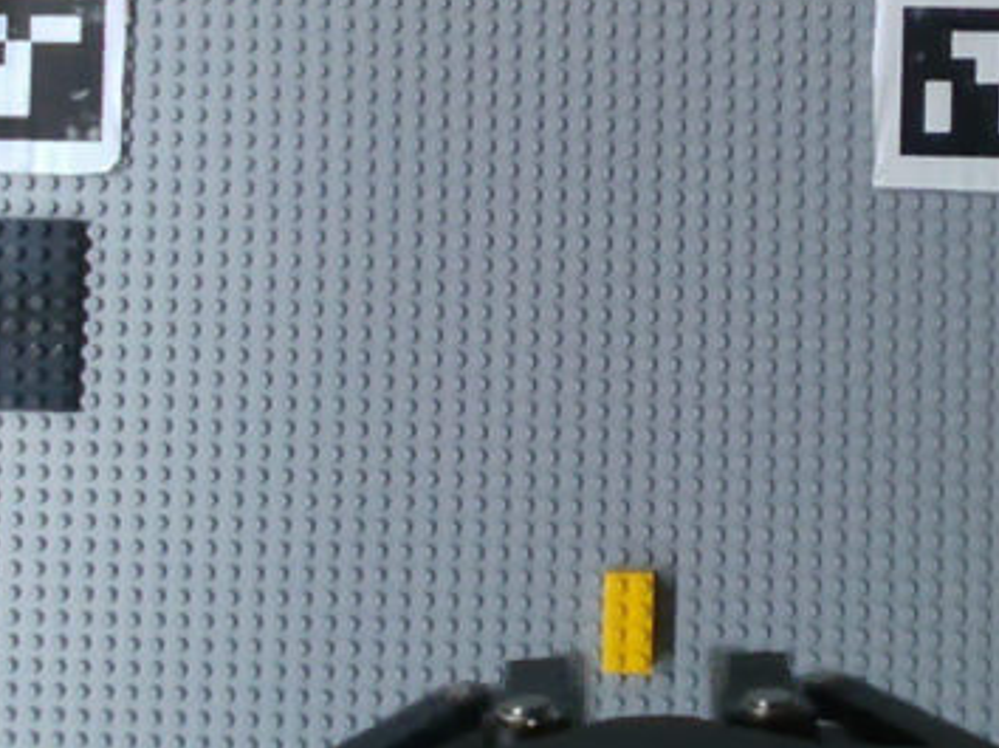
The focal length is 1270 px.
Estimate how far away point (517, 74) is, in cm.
42.5
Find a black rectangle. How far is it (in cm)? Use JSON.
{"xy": [32, 249], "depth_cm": 41.9}
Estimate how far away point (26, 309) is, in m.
0.419
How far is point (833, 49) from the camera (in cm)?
42.8
